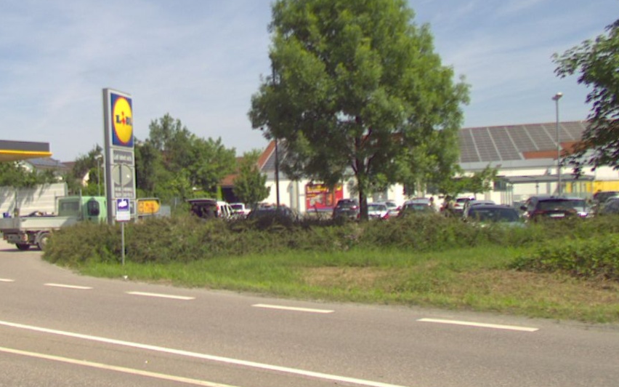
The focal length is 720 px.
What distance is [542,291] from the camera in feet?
46.3

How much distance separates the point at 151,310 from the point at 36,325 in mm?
2335

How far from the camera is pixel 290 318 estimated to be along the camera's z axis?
10844 millimetres

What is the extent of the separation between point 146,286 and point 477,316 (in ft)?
25.1

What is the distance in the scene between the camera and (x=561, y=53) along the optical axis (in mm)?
21826

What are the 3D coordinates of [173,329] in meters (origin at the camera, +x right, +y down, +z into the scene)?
(-1.81, 1.77, 9.51)

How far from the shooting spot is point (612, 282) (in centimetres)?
1470

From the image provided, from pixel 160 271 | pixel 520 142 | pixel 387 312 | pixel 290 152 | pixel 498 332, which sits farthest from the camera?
pixel 520 142

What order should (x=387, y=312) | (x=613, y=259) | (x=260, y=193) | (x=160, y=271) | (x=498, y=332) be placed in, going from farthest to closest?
(x=260, y=193), (x=160, y=271), (x=613, y=259), (x=387, y=312), (x=498, y=332)

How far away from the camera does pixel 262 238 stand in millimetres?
19766

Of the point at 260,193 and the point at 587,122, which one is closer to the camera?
the point at 587,122

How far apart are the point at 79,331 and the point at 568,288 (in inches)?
363

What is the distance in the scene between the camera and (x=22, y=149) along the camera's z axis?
46399 millimetres

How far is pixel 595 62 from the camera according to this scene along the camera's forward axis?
66.3ft

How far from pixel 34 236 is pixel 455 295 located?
1960 centimetres

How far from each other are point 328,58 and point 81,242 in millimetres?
9290

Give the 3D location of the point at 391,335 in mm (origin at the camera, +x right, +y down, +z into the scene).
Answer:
(963, 1689, 9223)

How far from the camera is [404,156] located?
20.9 meters

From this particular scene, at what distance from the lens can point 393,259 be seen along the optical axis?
57.8 feet

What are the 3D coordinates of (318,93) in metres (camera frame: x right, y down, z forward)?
(0.16, -2.44, 18.71)

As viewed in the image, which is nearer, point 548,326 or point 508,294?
point 548,326

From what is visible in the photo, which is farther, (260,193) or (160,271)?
(260,193)

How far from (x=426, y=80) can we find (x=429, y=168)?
92.5 inches
